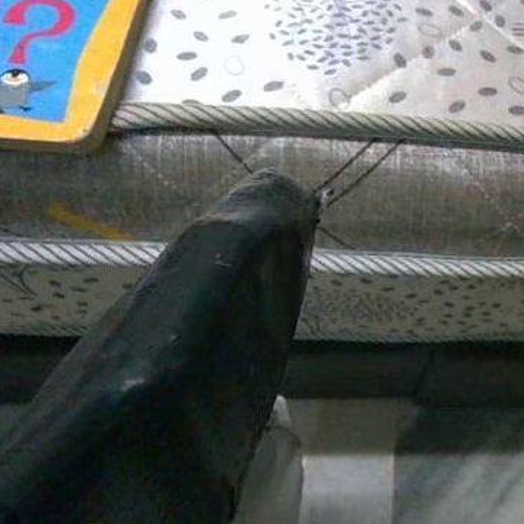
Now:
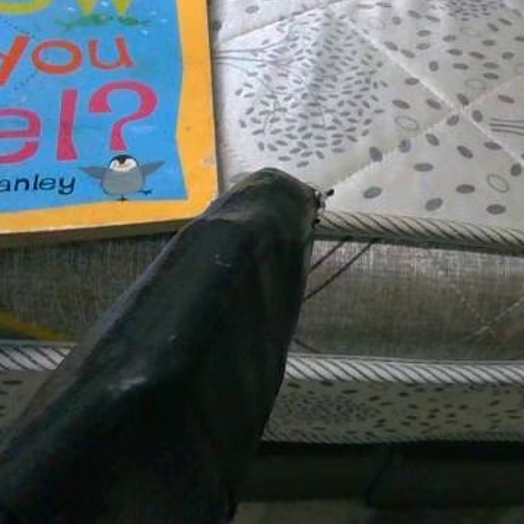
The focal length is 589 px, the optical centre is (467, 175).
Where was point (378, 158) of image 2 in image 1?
[403, 64]
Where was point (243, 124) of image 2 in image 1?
[272, 37]
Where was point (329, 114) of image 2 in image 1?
[353, 24]
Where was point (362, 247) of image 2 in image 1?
[389, 147]
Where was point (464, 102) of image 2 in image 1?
[487, 8]
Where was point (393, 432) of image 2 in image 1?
[432, 331]
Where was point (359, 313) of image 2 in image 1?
[390, 210]
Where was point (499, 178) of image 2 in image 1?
[521, 81]
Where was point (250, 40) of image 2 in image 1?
out of view
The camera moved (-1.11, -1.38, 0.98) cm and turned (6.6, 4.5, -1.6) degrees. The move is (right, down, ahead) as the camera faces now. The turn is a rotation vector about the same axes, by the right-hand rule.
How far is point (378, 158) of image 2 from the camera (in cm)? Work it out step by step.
Match in image 1: (403, 64)
Lens distortion: small
Without the rotation = (403, 64) rotated by (-6.6, -4.5, 1.6) degrees = (359, 130)
Parallax in y = 130 − 158 = -28 px
Pixels from centre = 130 − 175 = -45 px
Depth = (focal length × move down − pixels from centre × move ahead) / parallax = (589 × (-1.38) − (-45) × 0.98) / (-28) = (-812.82 − (-44.1)) / (-28) = -768.72 / (-28) = 27.5 cm
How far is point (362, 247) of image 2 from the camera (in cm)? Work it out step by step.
Match in image 1: (389, 147)
Lens distortion: small
Without the rotation = (389, 147) rotated by (-6.6, -4.5, 1.6) degrees = (341, 212)
Parallax in y = 212 − 247 = -35 px
Pixels from centre = 212 − 175 = 37 px
Depth = (focal length × move down − pixels from centre × move ahead) / parallax = (589 × (-1.38) − 37 × 0.98) / (-35) = (-812.82 − 36.26) / (-35) = -849.08 / (-35) = 24.3 cm
